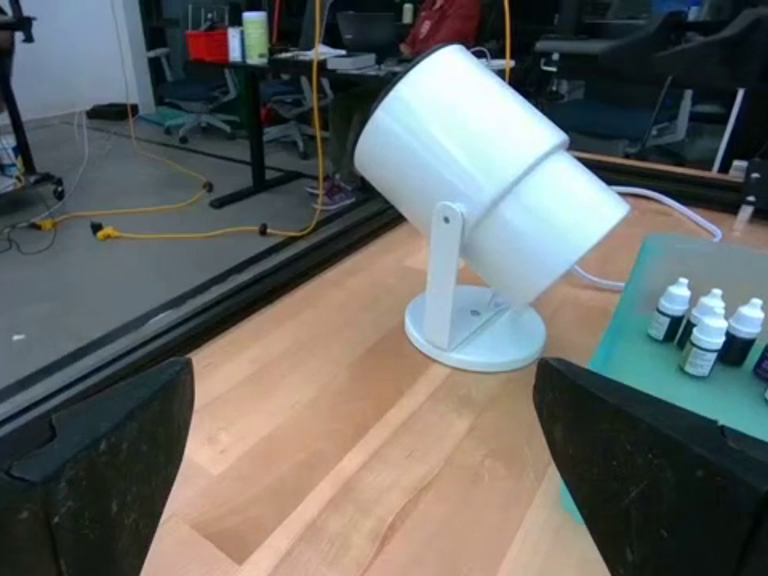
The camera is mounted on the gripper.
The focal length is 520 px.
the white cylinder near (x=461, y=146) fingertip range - 23.0cm
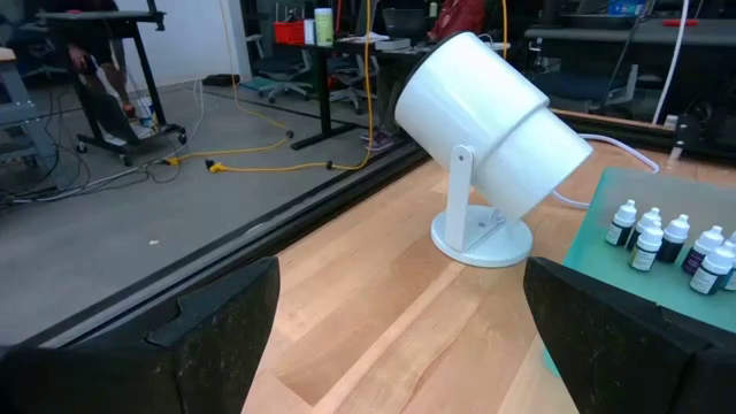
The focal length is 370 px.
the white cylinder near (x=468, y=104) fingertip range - 23.0cm
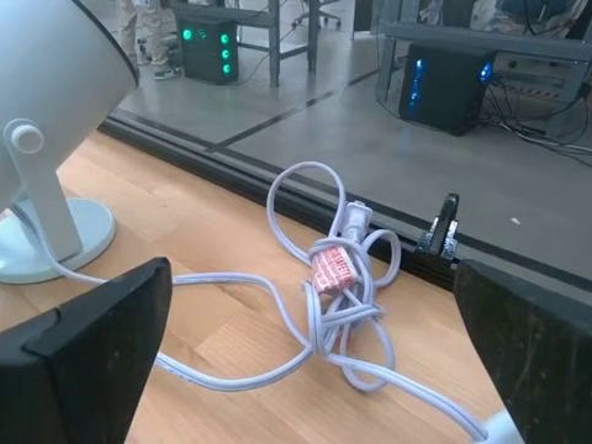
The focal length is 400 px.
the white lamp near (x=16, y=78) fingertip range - 23.5cm
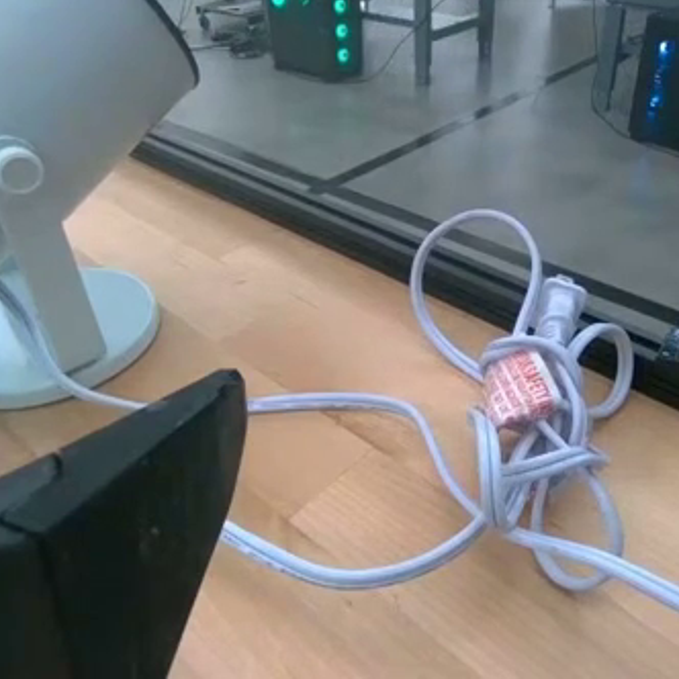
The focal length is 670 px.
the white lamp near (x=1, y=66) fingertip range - 23.4cm
